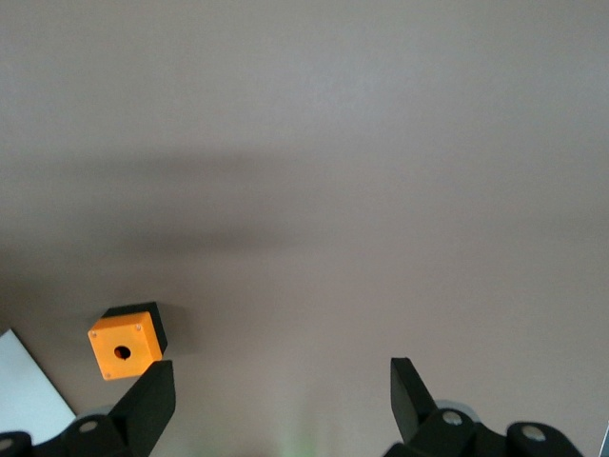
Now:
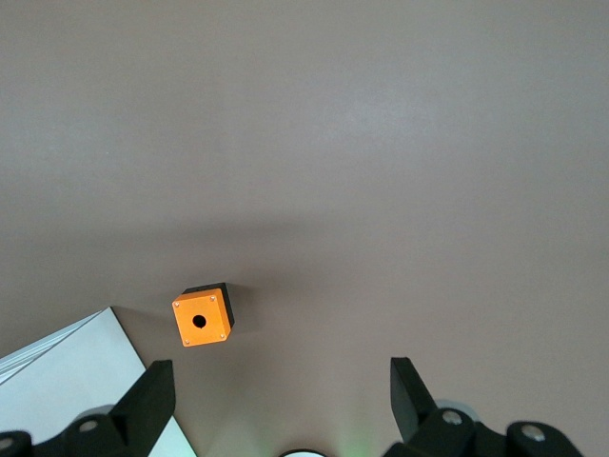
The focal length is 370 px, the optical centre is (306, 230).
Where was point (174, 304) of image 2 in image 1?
[91, 333]
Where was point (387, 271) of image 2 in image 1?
[341, 292]
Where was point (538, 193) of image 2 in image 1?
[504, 215]
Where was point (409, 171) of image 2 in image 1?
[371, 185]
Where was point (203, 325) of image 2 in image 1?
[127, 356]
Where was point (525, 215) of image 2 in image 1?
[490, 237]
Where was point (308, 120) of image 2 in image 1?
[256, 119]
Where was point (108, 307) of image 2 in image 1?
[8, 331]
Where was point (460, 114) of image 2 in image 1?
[431, 124]
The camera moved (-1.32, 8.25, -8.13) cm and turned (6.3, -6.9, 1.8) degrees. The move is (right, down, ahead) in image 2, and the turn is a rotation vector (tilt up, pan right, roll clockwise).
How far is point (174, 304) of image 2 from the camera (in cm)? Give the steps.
Same point in image 1: (91, 333)
Lens distortion: small
With the camera's turn undone = (91, 333) rotated by (-6.3, 6.9, -1.8) degrees = (144, 377)
Shift in y = 377 - 304 = 73 px
Pixels from centre = 377 - 230 = 147 px
Depth = (focal length × move down - pixels from centre × move ahead) / shift = (370 × 8.25 - 147 × (-8.13)) / 73 = (3052.5 - (-1195.11)) / 73 = 4247.61 / 73 = 58.2 cm
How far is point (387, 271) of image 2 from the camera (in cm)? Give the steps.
Same point in image 1: (341, 292)
Lens distortion: small
With the camera's turn undone = (341, 292) rotated by (-6.3, 6.9, -1.8) degrees = (391, 335)
Shift in y = 335 - 271 = 64 px
Pixels from centre = 335 - 230 = 105 px
Depth = (focal length × move down - pixels from centre × move ahead) / shift = (370 × 8.25 - 105 × (-8.13)) / 64 = (3052.5 - (-853.65)) / 64 = 3906.15 / 64 = 61.0 cm
